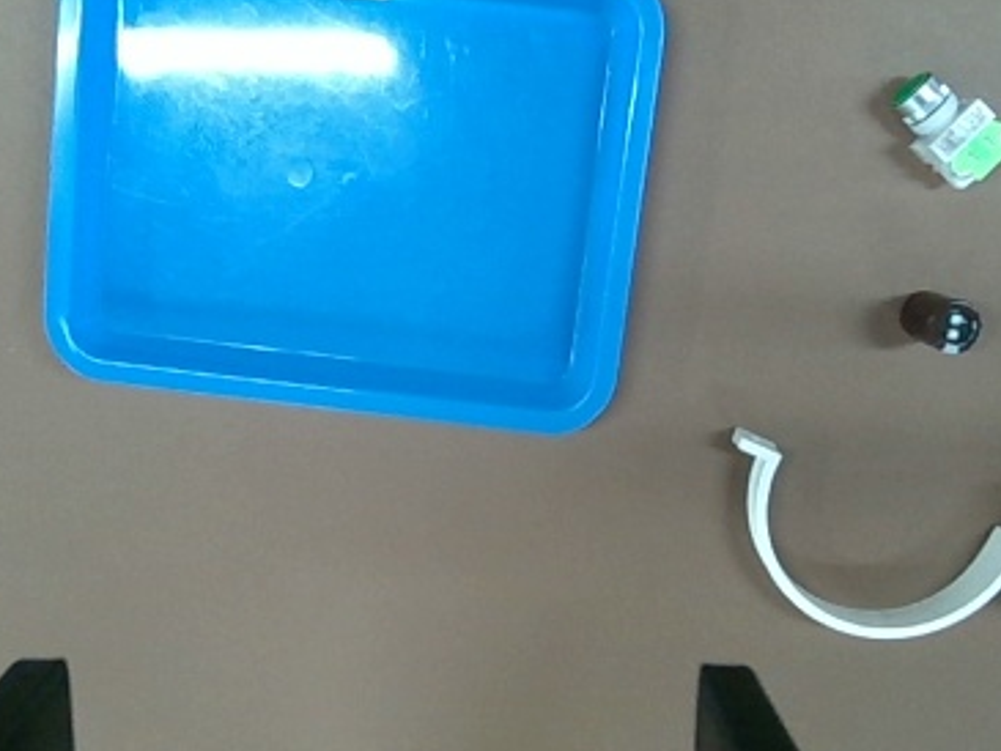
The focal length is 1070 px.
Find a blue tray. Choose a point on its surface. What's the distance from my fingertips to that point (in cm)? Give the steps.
Where the fingertips would meet: at (383, 726), depth ≈ 16.4 cm
Blue tray: at (352, 160), depth ≈ 61.9 cm
Ahead = object depth - fingertip depth = 61.9 - 16.4 = 45.5 cm
Right of the fingertips ≈ -4.7 cm
Down from the fingertips ≈ -15.8 cm
Straight-line distance = √(ahead² + right² + down²) = √(45.5² + (-4.7)² + (-15.8)²) = 48.4 cm
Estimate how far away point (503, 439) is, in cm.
64.5
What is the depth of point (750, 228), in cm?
61.9
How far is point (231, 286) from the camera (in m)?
0.634
